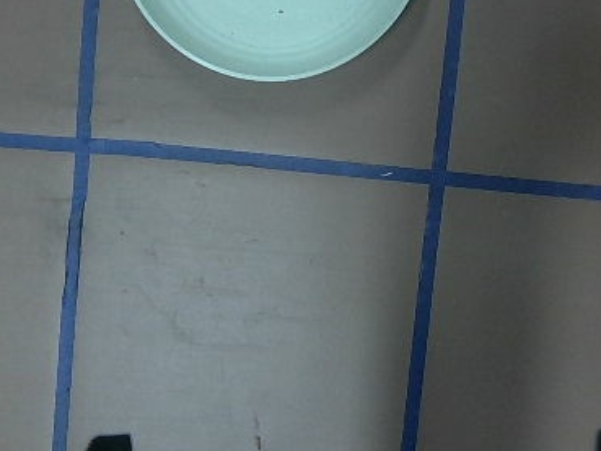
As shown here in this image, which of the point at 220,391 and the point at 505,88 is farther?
the point at 220,391

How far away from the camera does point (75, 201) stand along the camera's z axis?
0.516 metres

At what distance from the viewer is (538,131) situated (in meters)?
0.497

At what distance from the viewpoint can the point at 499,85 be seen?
19.47 inches

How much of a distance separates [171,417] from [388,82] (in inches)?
10.81

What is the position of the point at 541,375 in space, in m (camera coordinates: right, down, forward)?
(0.164, 0.101, 0.519)

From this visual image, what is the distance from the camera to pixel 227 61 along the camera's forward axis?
1.594 ft

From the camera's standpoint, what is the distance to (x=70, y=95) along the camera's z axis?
507 mm

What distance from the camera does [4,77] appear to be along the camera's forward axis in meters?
0.507

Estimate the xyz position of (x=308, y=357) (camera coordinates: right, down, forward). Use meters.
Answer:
(0.006, 0.090, 0.523)

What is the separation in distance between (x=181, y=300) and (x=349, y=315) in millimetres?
115

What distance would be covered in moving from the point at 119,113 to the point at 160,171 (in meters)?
0.048

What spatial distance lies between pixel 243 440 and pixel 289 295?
0.350 ft

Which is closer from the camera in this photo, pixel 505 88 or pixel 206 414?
pixel 505 88

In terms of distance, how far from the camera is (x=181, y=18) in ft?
1.602

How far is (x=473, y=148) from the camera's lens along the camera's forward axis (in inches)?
19.71

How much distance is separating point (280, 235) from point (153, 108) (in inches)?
4.79

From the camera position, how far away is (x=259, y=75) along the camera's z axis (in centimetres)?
48.3

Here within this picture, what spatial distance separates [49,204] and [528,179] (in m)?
0.325

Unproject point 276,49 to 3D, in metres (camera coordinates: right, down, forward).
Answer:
(-0.016, -0.116, 0.492)
